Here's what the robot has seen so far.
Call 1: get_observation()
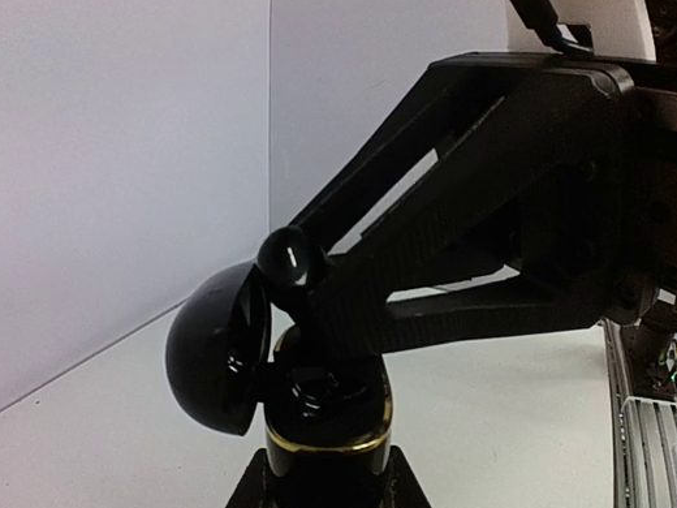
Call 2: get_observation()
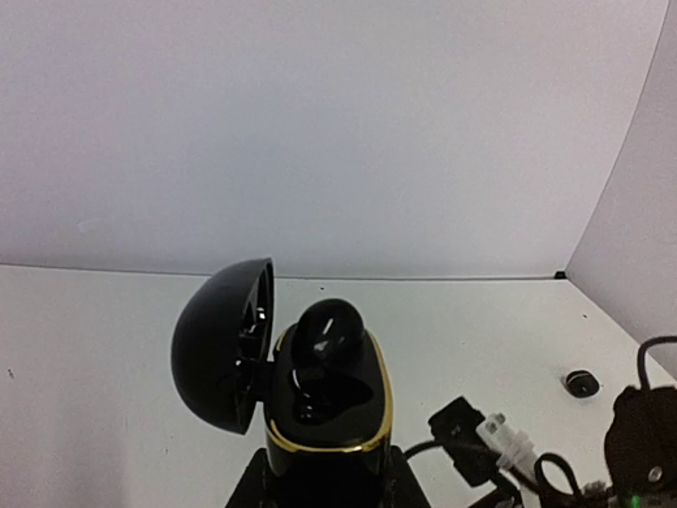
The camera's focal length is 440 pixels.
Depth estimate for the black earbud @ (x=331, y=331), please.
I'd estimate 9.1 centimetres.
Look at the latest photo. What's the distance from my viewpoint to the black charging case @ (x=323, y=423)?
Somewhere near 7.6 centimetres.
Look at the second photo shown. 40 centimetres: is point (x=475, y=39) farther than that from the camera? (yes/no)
yes
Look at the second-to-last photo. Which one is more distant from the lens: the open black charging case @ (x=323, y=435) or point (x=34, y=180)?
Point (x=34, y=180), it's more distant.
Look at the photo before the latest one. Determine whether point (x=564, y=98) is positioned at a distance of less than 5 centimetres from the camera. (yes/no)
no
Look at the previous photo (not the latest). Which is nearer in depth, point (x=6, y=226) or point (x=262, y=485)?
Point (x=262, y=485), it seems.
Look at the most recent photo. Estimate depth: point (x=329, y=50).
Close to 51.4 centimetres.
